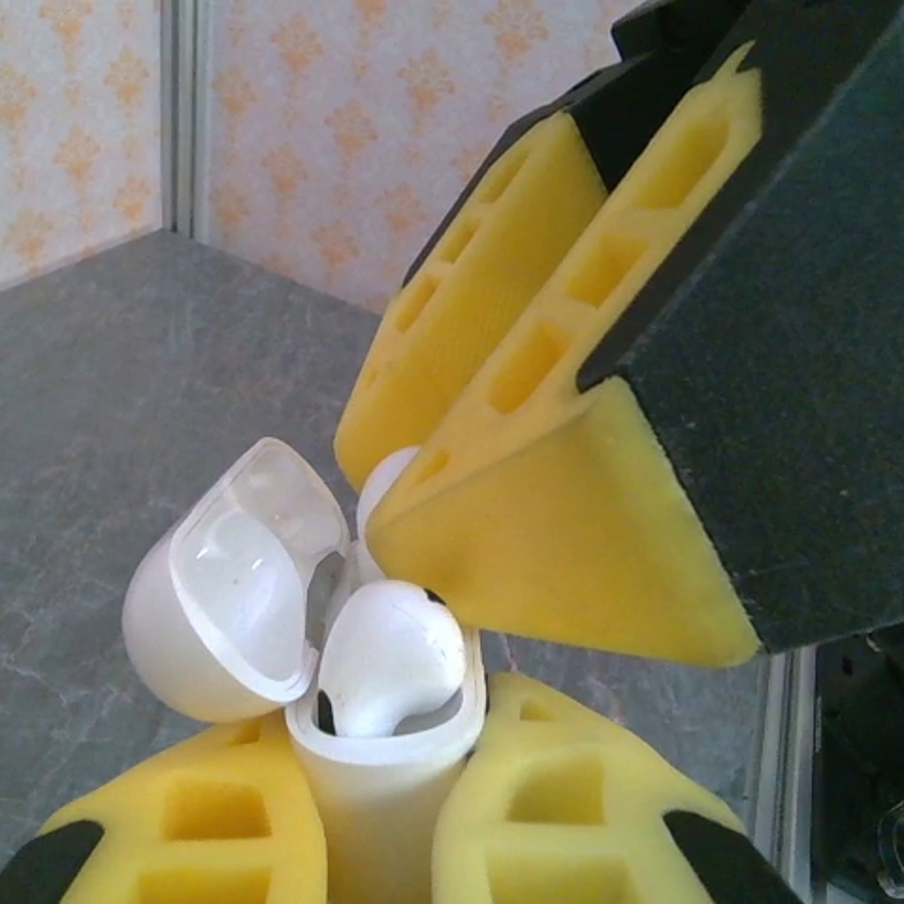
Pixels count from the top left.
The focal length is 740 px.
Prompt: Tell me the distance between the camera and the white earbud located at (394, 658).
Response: about 2.9 in

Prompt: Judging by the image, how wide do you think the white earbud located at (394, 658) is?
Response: about 0.6 in

